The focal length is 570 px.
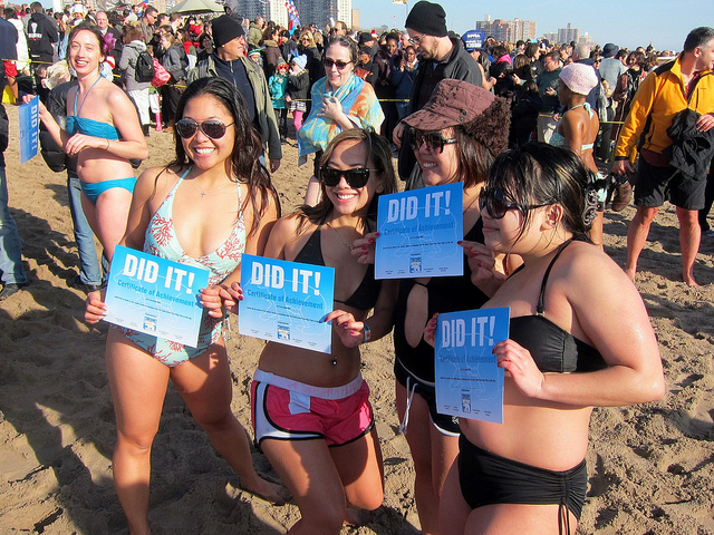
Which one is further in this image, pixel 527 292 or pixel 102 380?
pixel 102 380

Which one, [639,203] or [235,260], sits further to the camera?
[639,203]

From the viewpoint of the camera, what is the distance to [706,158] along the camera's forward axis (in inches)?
205

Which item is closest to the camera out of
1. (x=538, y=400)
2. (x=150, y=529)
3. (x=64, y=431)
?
(x=538, y=400)

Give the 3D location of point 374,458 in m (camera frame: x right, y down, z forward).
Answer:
(0.08, 0.85, 2.56)

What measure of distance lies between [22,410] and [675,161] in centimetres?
560

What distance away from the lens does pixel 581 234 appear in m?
1.79

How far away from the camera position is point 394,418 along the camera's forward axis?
3809 mm

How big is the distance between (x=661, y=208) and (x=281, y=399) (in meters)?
7.88

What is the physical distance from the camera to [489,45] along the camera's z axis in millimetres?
16719

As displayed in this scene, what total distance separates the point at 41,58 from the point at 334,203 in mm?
14468

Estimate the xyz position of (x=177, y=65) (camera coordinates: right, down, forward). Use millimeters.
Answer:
(-3644, -4120, 11664)

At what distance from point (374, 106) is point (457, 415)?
3.81 meters

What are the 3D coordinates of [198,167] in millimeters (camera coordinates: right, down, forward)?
(-704, -442, 2537)

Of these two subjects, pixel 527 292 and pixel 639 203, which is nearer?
pixel 527 292

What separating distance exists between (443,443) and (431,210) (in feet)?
2.95

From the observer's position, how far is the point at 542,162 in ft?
5.61

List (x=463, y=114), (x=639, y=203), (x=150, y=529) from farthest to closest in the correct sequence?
(x=639, y=203) → (x=150, y=529) → (x=463, y=114)

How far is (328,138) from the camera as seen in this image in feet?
15.3

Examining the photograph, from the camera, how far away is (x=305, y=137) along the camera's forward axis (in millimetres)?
4793

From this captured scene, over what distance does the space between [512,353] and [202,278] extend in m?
1.24

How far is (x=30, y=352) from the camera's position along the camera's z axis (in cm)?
432

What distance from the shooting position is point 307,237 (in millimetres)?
2377
